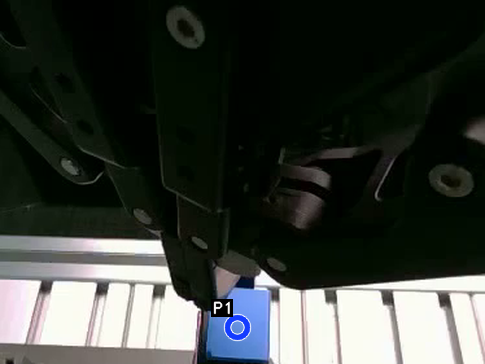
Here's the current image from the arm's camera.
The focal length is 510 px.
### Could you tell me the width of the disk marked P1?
Roughly 2.2 cm.

